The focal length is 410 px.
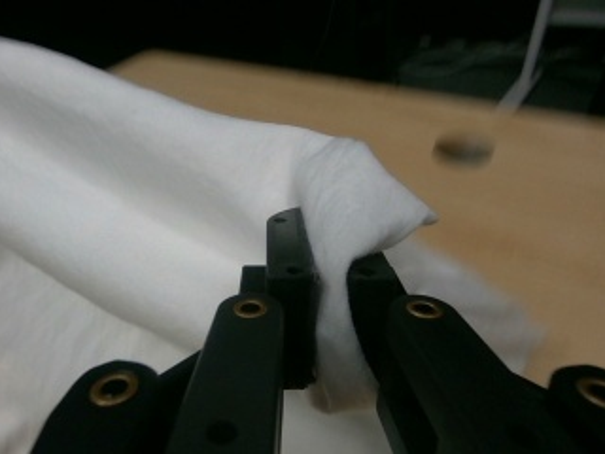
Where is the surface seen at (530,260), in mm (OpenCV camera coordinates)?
(147, 21, 277)

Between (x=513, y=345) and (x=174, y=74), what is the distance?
1.868ft

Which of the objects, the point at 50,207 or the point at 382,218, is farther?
the point at 50,207

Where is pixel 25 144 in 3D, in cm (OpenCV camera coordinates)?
(-11.2, -3.3, 15.7)

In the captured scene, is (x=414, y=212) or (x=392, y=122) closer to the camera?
(x=414, y=212)

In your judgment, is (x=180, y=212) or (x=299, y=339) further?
(x=180, y=212)

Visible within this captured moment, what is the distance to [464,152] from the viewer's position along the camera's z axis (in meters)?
0.375

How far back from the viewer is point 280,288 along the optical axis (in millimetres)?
77

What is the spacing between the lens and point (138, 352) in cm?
23.4

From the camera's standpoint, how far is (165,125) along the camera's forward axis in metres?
0.133

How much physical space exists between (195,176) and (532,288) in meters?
0.224

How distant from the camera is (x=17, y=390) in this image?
22.6cm

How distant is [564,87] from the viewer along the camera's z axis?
1735 millimetres

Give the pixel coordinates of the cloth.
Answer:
(155, 207)

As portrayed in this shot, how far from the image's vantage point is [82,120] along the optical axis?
0.143 m

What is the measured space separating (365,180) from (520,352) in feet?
0.587

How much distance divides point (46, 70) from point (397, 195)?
133mm

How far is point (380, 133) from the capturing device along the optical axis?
1.358ft
